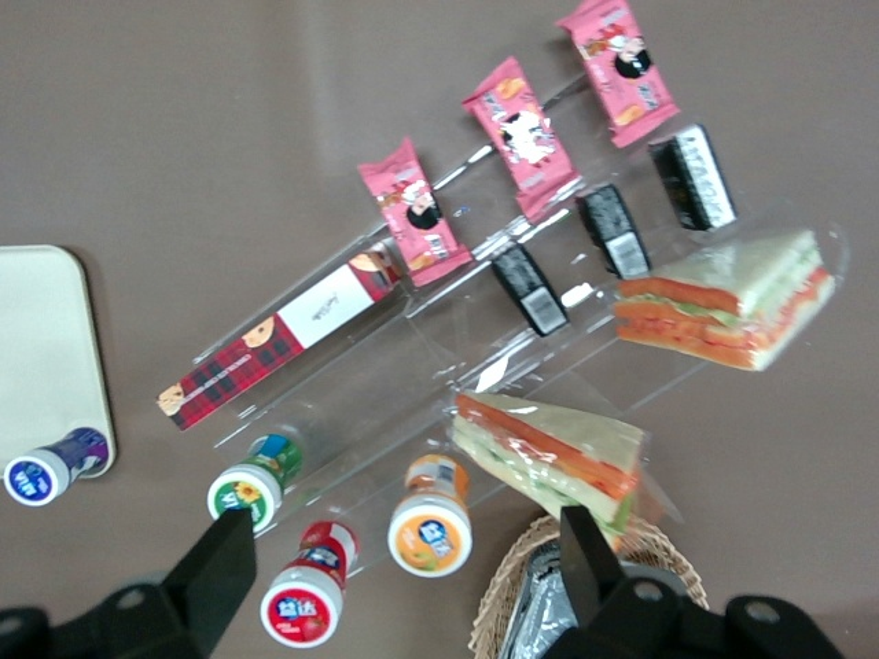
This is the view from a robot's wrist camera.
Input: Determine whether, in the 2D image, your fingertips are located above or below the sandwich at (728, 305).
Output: below
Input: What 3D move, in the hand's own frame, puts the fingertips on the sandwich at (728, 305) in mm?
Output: right: 166 mm, then up: 49 mm, then forward: 145 mm
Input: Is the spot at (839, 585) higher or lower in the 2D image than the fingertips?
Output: lower
